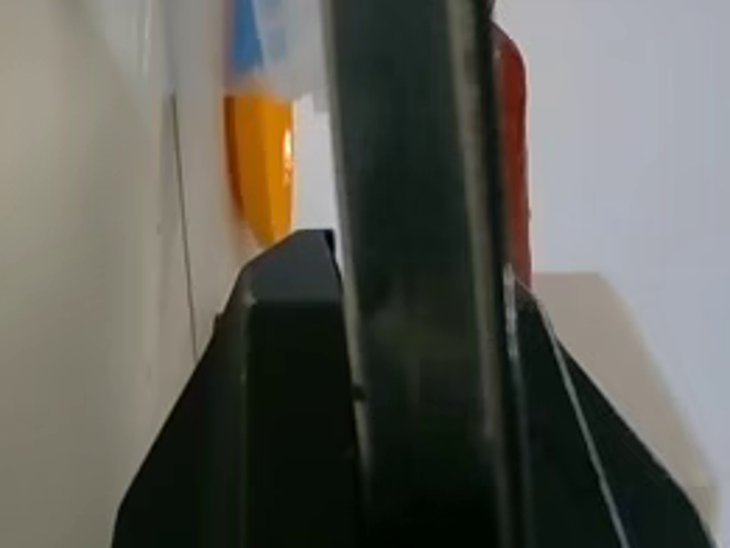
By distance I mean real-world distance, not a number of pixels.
est. distance the spot at <560, 384> to the spot at <295, 395>: 0.02 m.
